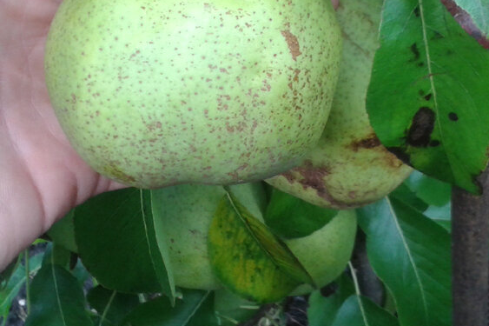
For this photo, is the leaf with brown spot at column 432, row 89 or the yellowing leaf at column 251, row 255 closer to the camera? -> The leaf with brown spot.
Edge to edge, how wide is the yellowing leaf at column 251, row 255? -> ~2.5 centimeters.
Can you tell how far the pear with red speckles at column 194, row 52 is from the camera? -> ~36.5 centimeters.
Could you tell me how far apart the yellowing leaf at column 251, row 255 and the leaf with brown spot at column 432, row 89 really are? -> ~11.0 centimeters.
